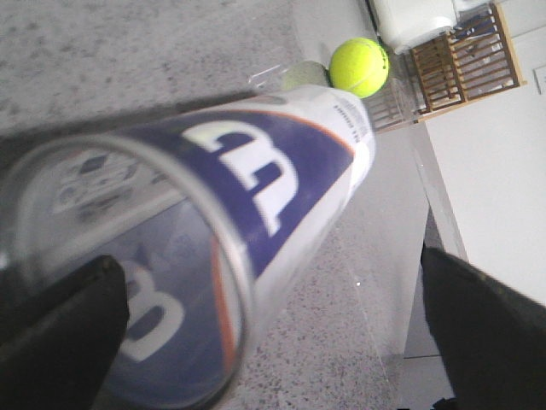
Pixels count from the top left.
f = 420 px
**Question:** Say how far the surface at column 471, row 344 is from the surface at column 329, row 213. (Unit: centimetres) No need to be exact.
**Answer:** That's roughly 7 cm.

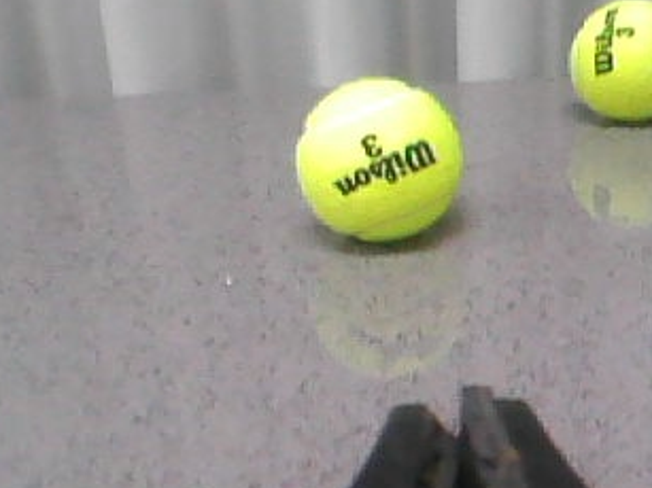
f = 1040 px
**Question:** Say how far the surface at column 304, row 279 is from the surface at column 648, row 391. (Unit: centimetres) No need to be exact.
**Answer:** That's roughly 15 cm.

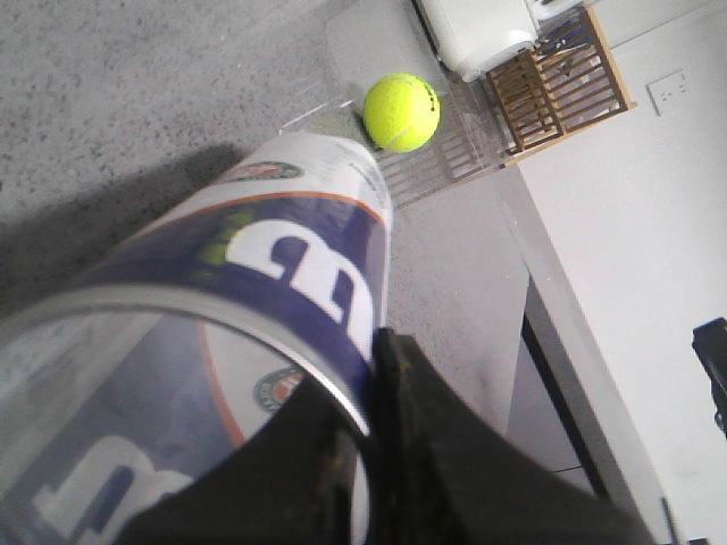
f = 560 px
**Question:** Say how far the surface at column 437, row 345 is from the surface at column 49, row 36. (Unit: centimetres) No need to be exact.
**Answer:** That's roughly 34 cm.

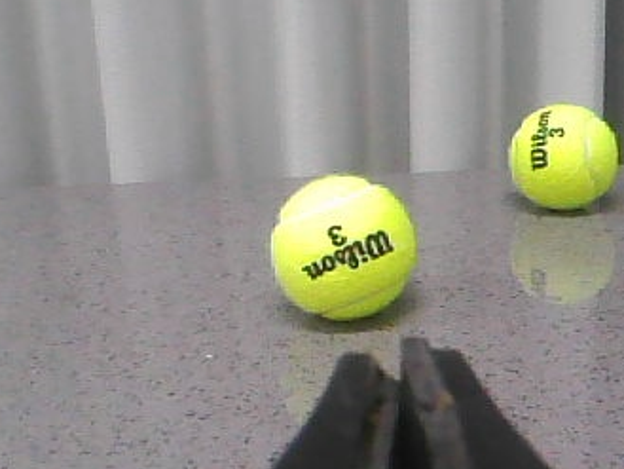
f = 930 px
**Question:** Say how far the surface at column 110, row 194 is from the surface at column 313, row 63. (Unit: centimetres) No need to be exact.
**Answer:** That's roughly 18 cm.

